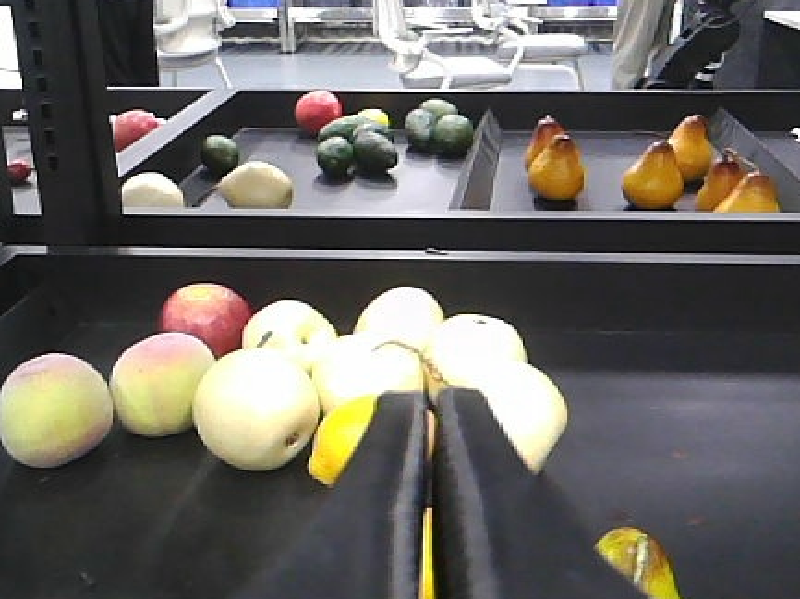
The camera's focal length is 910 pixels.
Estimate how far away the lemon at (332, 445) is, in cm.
57.3
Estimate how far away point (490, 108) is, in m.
1.615
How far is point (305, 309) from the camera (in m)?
0.741
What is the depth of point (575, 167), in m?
1.204
